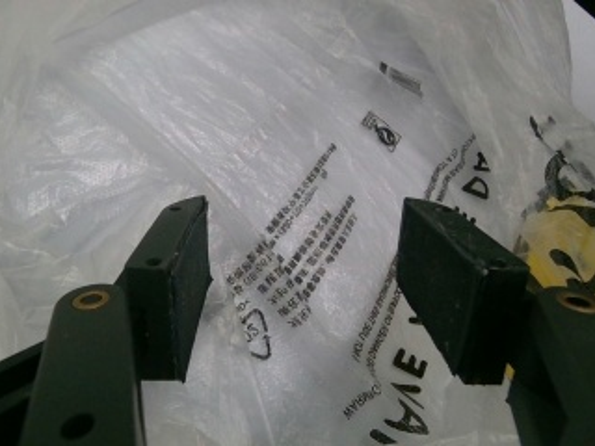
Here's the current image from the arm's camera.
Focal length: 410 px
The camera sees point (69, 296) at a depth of 6.7 cm.
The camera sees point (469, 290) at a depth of 7.9 cm.
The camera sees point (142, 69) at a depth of 16.3 cm.
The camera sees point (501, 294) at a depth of 7.7 cm.
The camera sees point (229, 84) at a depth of 18.0 cm.
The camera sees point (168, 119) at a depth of 15.9 cm.
